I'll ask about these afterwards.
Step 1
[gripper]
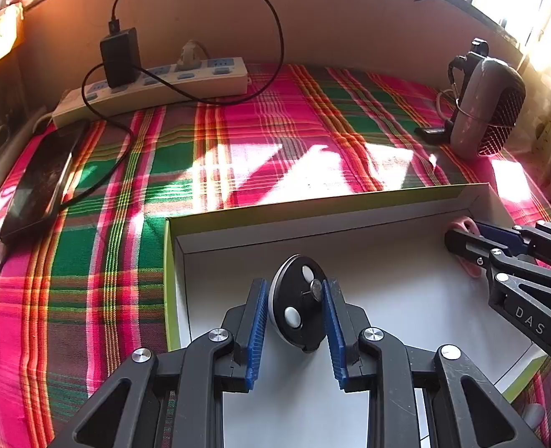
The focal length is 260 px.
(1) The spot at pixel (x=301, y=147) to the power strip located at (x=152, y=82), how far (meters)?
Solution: approx. 0.186 m
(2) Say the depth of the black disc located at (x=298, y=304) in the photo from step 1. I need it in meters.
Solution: approx. 0.107 m
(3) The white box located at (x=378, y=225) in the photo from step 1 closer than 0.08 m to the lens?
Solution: no
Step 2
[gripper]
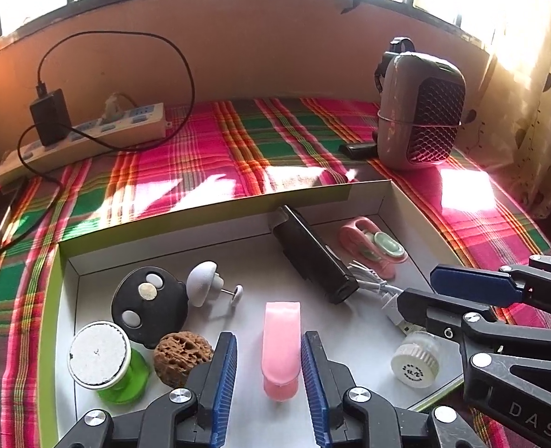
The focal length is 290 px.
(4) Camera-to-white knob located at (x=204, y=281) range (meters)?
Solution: approx. 0.144 m
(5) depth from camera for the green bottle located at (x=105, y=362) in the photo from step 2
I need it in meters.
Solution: approx. 0.096 m
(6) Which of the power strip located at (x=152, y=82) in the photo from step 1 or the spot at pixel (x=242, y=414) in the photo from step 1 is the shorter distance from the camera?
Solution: the spot at pixel (x=242, y=414) in the photo from step 1
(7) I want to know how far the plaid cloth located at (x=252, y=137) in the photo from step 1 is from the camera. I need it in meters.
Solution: approx. 0.218 m
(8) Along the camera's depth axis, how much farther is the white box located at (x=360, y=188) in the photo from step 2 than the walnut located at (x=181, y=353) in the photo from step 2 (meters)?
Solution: approx. 0.092 m
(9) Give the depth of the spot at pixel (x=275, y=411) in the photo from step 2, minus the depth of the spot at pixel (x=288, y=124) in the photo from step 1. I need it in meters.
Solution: -0.119 m
